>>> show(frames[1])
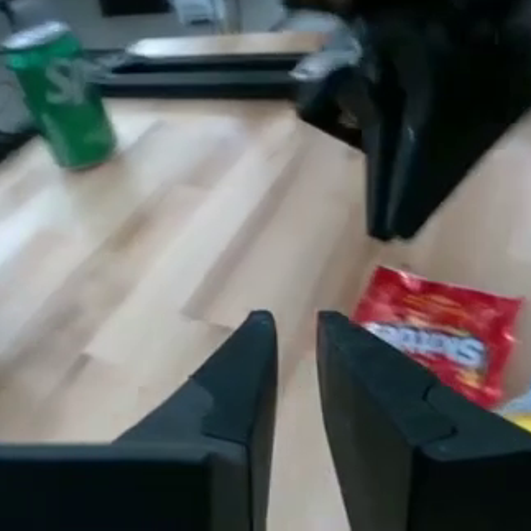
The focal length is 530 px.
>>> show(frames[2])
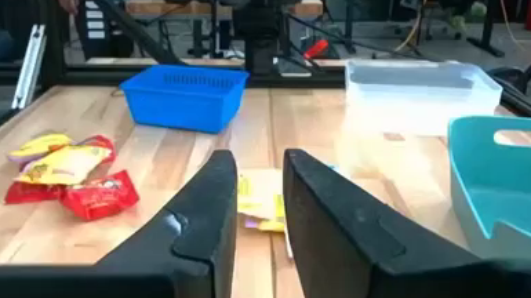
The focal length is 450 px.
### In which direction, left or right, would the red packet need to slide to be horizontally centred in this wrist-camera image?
right

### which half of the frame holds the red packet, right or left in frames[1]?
right

